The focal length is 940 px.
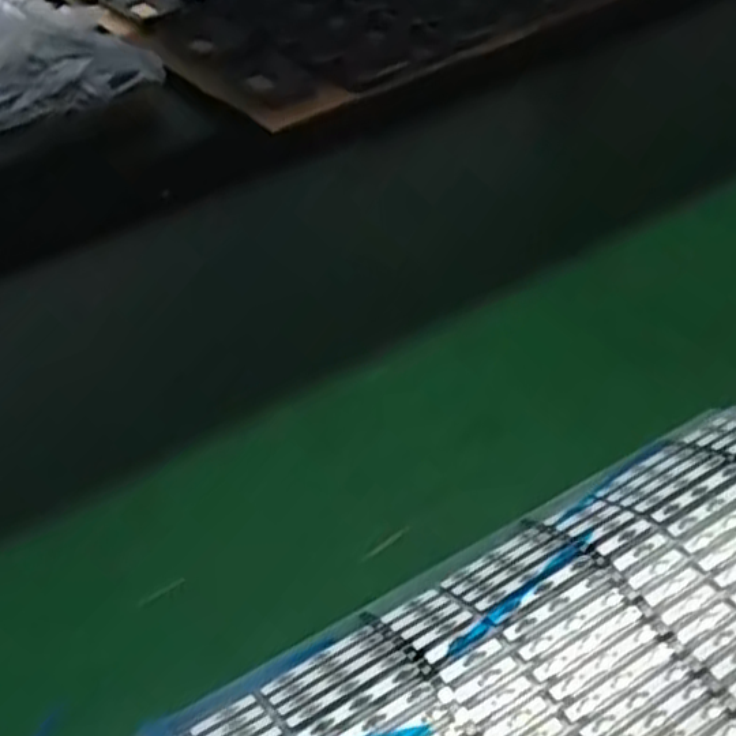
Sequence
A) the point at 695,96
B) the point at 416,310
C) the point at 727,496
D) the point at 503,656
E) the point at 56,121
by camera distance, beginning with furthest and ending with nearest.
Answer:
the point at 695,96
the point at 416,310
the point at 56,121
the point at 727,496
the point at 503,656

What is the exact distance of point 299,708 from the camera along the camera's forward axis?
0.837ft

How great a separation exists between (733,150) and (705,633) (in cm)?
61.7

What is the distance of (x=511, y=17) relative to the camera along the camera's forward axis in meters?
0.607

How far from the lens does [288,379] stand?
0.600 m

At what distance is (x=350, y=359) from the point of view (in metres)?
0.596

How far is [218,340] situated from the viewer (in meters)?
0.594

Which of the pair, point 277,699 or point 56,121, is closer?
point 277,699

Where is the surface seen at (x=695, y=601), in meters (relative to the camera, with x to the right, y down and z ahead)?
(0.095, 0.068, 0.272)

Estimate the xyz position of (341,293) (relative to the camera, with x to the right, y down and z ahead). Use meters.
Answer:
(-0.017, -0.046, 0.586)

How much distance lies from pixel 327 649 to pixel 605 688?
79 mm

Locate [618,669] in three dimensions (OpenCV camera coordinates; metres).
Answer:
(0.069, 0.083, 0.259)

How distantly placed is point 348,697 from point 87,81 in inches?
16.44

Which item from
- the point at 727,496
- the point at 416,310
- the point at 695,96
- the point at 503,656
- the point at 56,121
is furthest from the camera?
the point at 695,96

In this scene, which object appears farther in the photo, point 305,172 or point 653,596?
point 305,172

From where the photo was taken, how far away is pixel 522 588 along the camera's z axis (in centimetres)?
27.6

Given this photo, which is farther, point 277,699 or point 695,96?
point 695,96

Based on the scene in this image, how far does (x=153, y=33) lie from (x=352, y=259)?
0.206 metres

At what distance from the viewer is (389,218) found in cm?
57.7

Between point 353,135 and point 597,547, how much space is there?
0.342 metres

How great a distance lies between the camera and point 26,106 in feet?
1.726

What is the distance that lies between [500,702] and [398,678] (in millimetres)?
28

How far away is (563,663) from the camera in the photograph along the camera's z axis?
26.0 cm
